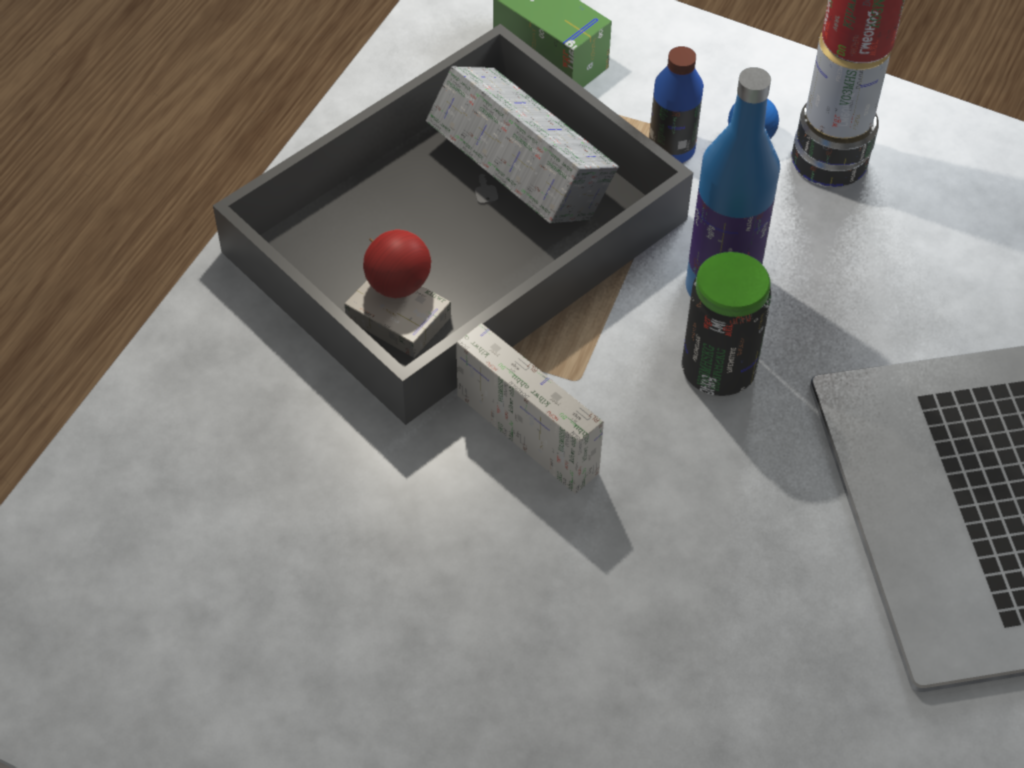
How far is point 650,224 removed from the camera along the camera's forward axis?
6.310ft

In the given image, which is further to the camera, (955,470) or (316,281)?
(316,281)

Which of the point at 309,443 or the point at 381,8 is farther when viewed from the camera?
the point at 381,8

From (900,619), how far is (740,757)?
0.668ft

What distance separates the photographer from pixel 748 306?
5.669 feet

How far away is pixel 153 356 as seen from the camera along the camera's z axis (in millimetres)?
1865

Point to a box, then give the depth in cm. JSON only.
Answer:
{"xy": [521, 144], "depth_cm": 192.6}

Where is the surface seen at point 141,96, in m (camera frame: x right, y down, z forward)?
(-0.612, -0.475, 3.033)

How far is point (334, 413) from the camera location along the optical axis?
71.90 inches

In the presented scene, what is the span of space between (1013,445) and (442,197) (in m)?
0.654

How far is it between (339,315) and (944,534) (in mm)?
619

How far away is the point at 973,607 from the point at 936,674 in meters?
0.081

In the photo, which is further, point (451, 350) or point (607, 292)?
point (607, 292)

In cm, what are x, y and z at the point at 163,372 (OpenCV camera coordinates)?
(-35.2, -1.2, 185.4)

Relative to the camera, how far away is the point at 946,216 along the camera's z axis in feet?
6.512

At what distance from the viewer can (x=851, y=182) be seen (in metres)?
2.003

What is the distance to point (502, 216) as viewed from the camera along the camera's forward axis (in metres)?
1.975

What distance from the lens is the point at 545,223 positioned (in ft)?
6.463
